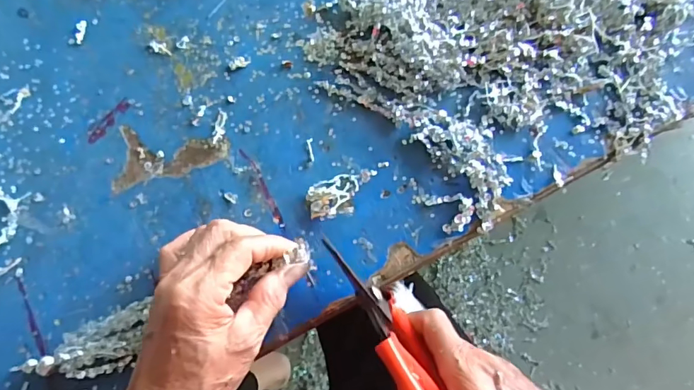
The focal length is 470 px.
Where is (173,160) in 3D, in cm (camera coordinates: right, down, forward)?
(-12.7, -2.5, 33.9)

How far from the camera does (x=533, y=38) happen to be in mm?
357

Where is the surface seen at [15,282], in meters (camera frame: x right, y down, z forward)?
(-0.227, 0.060, 0.313)

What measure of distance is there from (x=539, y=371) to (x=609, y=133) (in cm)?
75.1

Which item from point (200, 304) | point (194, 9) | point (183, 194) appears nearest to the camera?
point (200, 304)

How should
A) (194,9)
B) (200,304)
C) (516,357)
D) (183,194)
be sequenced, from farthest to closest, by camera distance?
(516,357) > (194,9) > (183,194) > (200,304)

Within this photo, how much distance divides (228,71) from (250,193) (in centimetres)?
9.8

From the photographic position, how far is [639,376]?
38.28 inches

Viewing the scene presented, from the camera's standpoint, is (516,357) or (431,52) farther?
(516,357)

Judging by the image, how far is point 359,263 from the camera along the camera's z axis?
321 mm

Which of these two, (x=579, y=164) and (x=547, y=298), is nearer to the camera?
(x=579, y=164)

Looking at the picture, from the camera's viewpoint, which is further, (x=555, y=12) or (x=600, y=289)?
(x=600, y=289)

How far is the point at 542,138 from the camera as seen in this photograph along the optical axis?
346mm

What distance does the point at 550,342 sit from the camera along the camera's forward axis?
98.0 centimetres

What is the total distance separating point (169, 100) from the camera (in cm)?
35.0

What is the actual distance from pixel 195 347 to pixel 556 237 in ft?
3.167

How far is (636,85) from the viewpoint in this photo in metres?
0.354

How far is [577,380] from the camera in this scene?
958mm

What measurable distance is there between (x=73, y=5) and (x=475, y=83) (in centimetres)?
32.4

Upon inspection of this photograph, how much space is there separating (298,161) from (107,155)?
0.140m

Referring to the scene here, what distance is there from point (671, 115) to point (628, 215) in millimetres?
817

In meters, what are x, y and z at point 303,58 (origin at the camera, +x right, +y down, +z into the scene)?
(-0.033, -0.105, 0.361)

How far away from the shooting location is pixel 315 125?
34.7 centimetres
